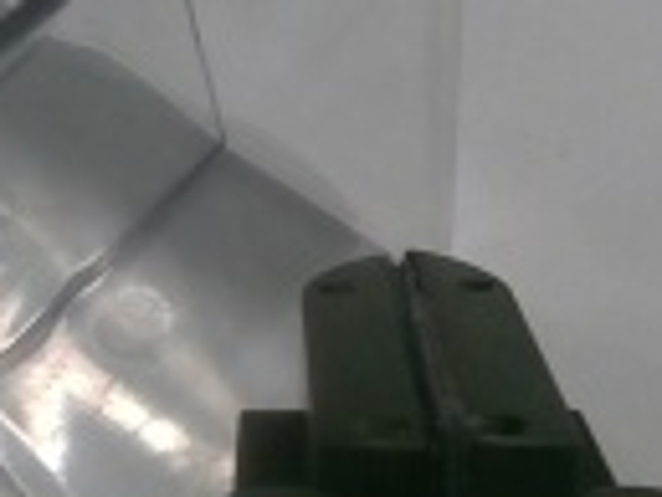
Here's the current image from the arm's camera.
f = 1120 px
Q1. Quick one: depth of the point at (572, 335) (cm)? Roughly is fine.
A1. 14

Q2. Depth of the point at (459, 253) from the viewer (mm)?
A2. 147

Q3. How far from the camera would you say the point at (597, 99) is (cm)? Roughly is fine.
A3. 16

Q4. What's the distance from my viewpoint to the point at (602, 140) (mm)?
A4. 155

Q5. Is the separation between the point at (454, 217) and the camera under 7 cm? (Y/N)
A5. N.

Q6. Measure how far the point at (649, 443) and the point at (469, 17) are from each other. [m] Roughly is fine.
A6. 0.07

